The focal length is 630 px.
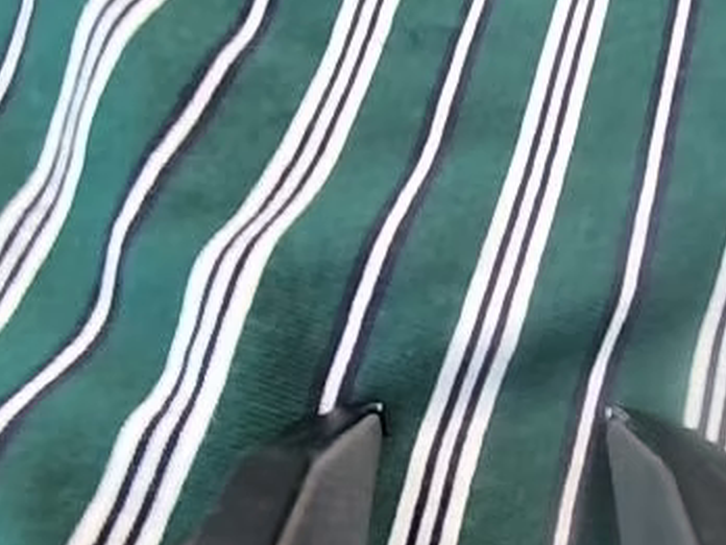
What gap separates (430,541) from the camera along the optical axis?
3.79 inches

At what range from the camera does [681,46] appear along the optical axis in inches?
4.87

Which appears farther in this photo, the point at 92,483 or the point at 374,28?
the point at 374,28

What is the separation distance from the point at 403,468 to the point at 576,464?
28 millimetres

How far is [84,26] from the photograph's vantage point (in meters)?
0.143

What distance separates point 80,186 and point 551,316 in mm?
88

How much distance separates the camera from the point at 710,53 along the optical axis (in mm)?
122

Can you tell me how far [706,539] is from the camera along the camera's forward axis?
5.7 centimetres

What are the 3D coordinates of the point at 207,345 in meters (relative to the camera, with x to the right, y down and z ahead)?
(-0.026, 0.013, 0.111)

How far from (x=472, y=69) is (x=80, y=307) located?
8.4 cm

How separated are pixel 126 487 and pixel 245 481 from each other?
0.040m

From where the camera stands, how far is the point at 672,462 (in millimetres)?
68

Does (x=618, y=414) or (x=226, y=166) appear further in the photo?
(x=226, y=166)

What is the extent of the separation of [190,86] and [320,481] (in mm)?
89

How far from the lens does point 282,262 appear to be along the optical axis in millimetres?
115

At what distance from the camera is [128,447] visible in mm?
106

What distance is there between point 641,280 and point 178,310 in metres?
0.080

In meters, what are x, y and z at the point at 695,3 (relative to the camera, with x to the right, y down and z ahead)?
(0.067, -0.055, 0.127)

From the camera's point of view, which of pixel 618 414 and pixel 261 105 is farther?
pixel 261 105

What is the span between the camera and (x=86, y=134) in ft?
0.436

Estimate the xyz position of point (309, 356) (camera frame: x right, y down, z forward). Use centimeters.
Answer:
(-0.9, 1.4, 10.9)
